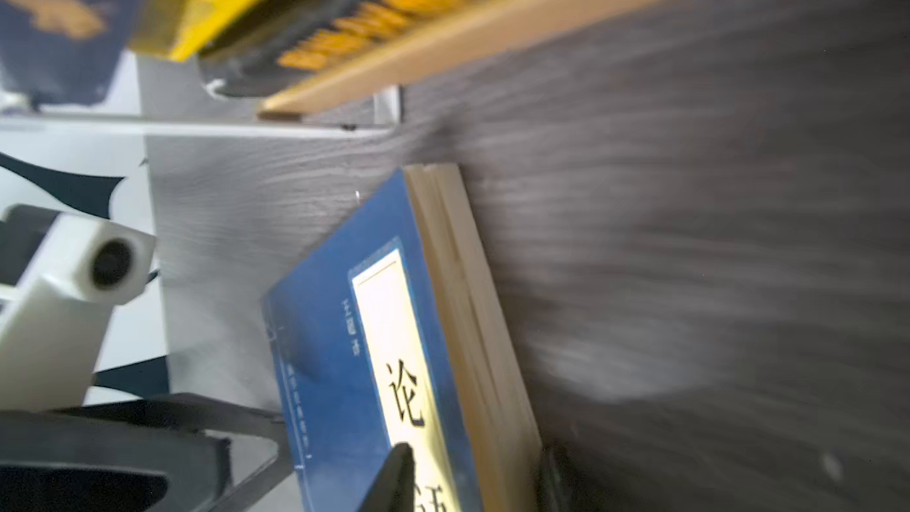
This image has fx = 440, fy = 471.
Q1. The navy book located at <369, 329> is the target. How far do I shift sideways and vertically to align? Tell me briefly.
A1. Jog 1.2 in left and 0.4 in up.

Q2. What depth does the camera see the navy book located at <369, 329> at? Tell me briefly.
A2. The depth is 4.7 in.

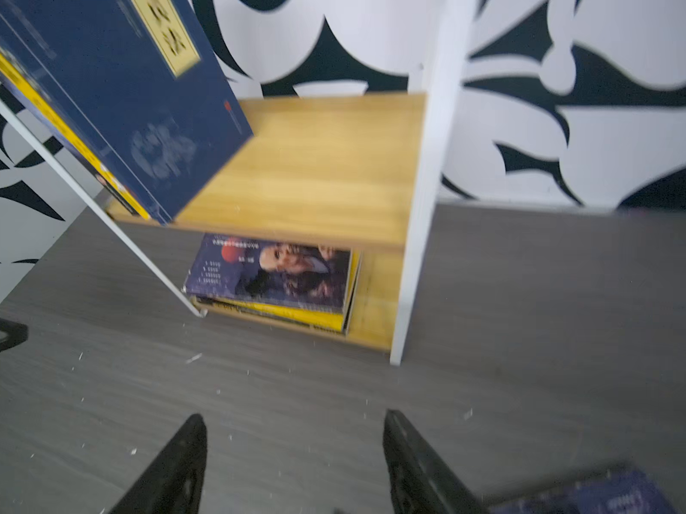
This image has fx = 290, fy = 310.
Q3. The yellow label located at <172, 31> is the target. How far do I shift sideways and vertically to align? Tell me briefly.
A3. Jog 4.1 in left and 5.4 in up.

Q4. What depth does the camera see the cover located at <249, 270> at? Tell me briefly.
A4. The depth is 14.4 in.

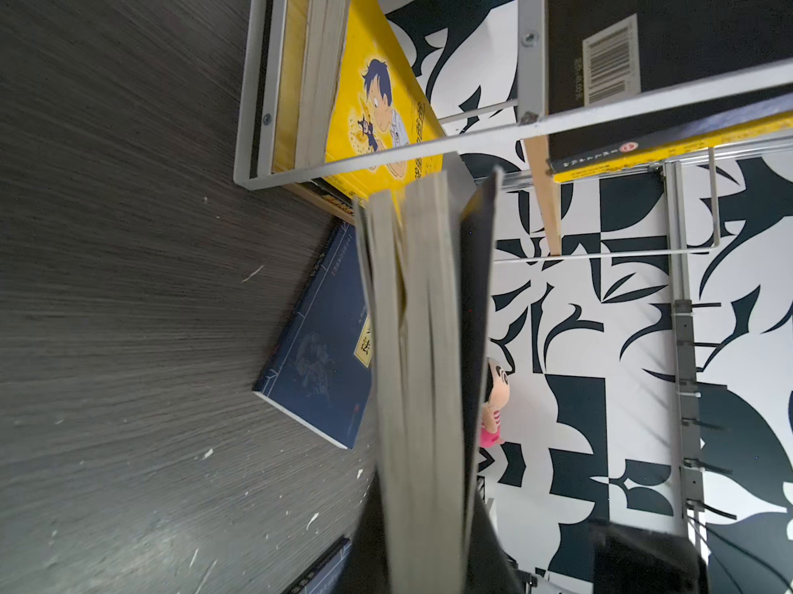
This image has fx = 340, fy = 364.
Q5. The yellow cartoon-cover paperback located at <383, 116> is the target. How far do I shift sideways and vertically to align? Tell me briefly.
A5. Jog 1.2 in left and 3.3 in up.

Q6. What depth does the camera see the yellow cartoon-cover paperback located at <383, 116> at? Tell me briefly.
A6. The depth is 11.5 in.

